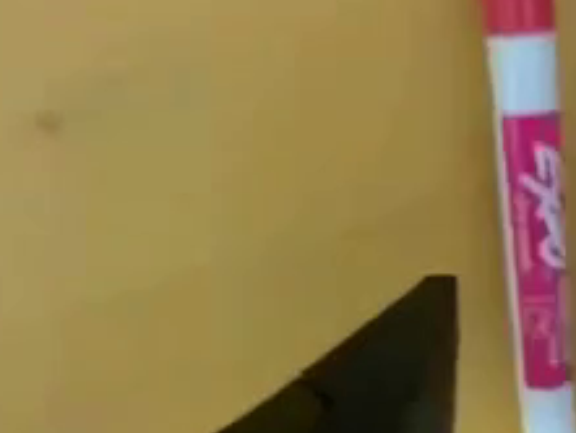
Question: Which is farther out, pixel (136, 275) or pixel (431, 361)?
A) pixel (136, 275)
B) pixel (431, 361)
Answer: A

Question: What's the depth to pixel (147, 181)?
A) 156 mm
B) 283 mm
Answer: A

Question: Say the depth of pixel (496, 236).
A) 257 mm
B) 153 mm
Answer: B

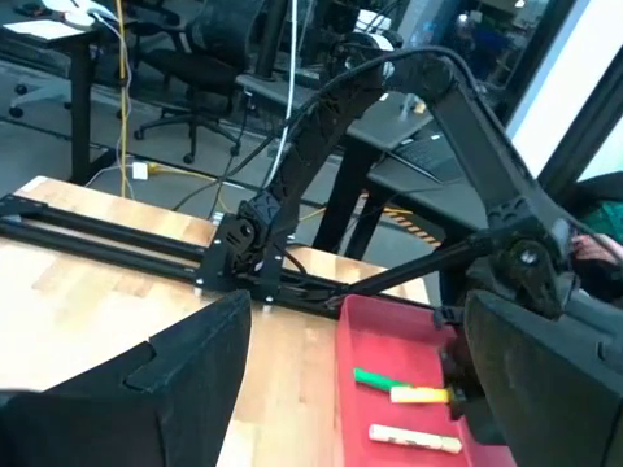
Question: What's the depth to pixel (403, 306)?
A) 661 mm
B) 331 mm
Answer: A

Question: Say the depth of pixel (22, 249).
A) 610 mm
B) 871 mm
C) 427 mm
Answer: A

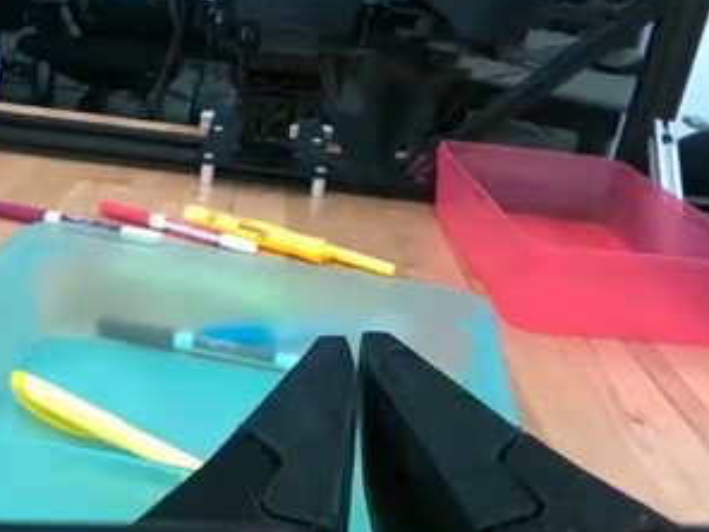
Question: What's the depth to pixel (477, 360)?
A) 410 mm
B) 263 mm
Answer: A

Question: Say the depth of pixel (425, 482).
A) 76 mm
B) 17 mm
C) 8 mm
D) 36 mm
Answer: A

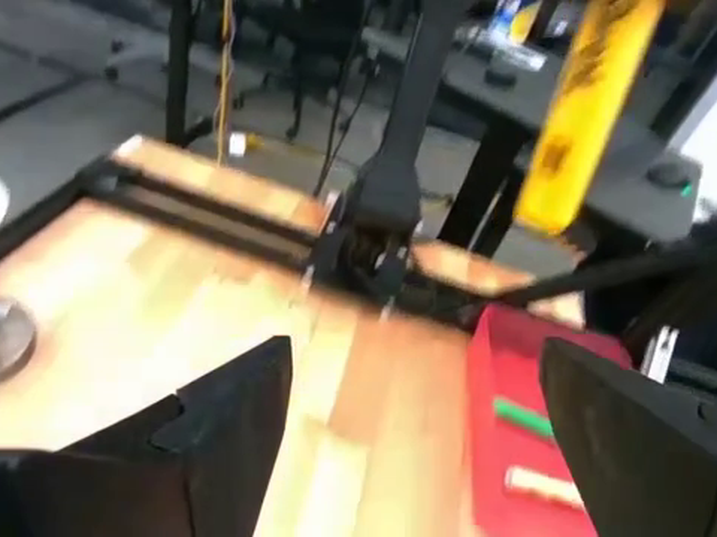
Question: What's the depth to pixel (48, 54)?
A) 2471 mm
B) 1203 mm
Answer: A

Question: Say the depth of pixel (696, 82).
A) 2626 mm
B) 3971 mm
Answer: A

